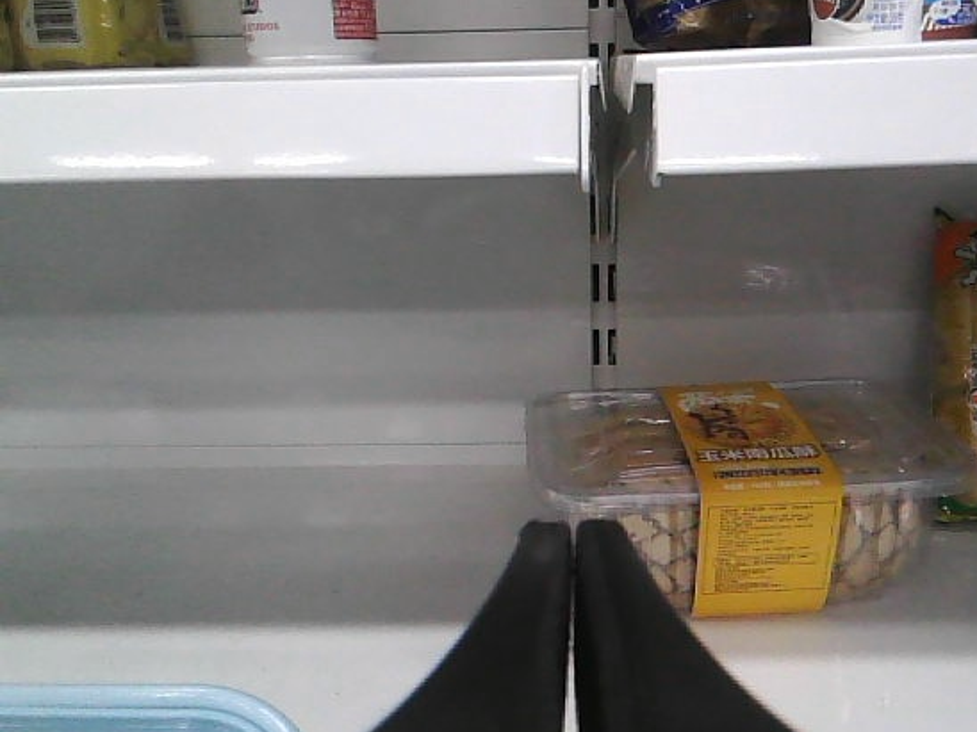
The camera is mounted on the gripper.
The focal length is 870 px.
Give the fingertip-relative position of the white bottle, gripper frame. Roughly is fine. Spell it out.
Answer: Left by ten centimetres; up by eight centimetres; forward by twenty-six centimetres
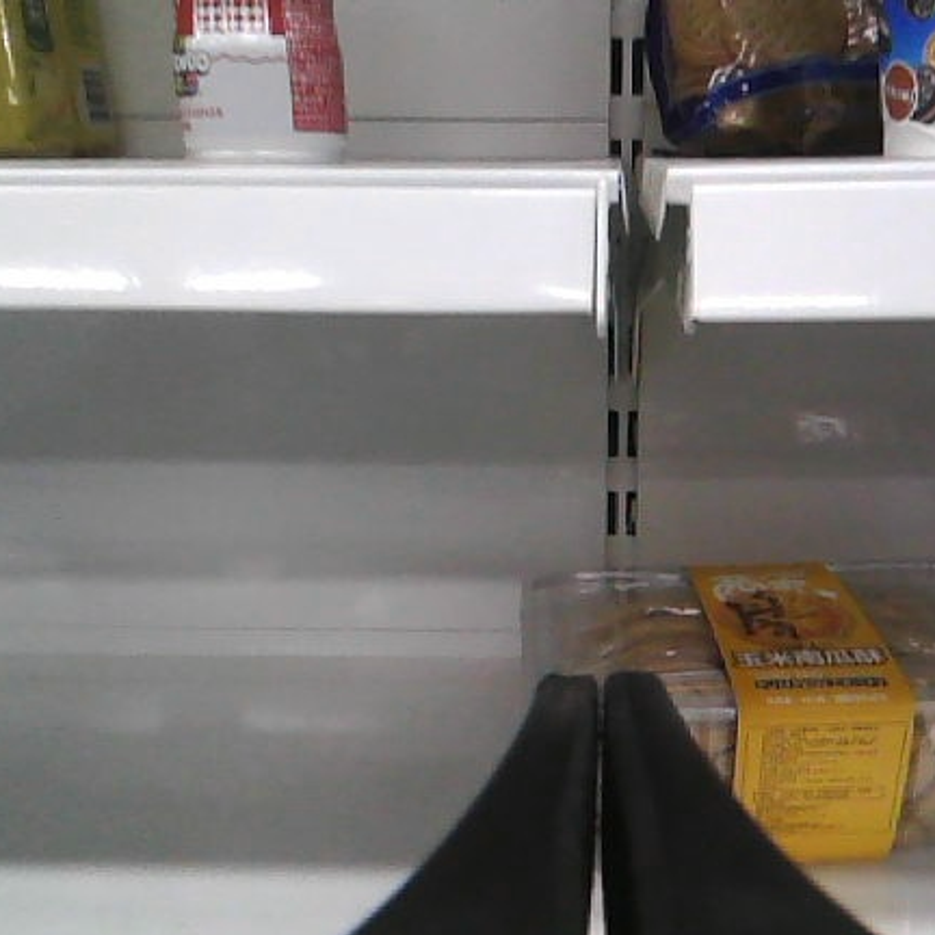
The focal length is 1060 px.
Give the fingertip-relative position of the white bottle, gripper frame. Roughly is fine. Spell it out.
Answer: Left by ten centimetres; up by eight centimetres; forward by twenty-five centimetres
